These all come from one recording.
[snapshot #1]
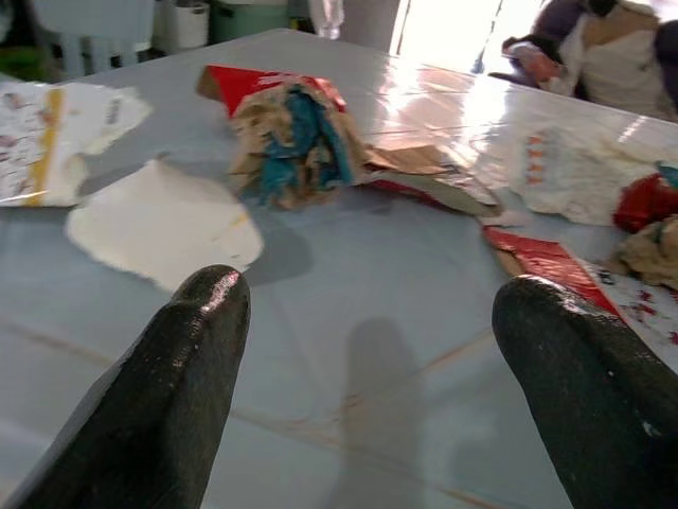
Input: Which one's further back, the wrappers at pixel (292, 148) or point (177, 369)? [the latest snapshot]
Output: the wrappers at pixel (292, 148)
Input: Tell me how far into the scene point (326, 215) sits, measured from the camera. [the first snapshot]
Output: 0.254 meters
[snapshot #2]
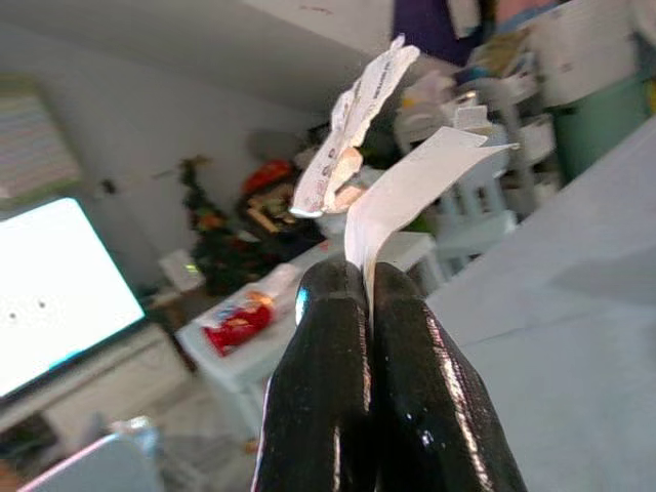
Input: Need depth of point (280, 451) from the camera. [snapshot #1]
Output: 0.136 meters
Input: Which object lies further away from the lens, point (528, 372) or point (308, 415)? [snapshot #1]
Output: point (308, 415)
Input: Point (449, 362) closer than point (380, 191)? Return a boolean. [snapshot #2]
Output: true
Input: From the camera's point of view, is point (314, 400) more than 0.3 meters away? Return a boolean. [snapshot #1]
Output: false
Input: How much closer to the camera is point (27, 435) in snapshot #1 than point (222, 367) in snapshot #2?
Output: 0.832 meters
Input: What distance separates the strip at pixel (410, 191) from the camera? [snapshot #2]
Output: 0.104 meters
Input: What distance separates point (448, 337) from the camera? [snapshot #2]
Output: 0.069 meters
